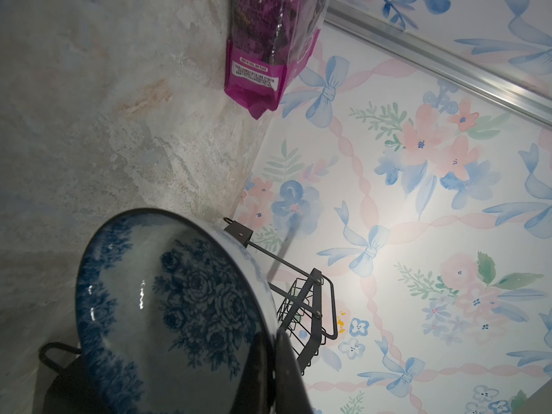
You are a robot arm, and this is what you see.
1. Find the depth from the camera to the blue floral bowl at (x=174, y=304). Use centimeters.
~13.8 cm.
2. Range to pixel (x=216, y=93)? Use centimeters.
~26.2 cm.
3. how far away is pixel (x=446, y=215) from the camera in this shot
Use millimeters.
~561 mm.
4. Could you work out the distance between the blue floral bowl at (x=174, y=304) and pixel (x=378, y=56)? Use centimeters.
~59.3 cm.
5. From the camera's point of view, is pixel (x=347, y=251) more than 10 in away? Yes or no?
Yes.
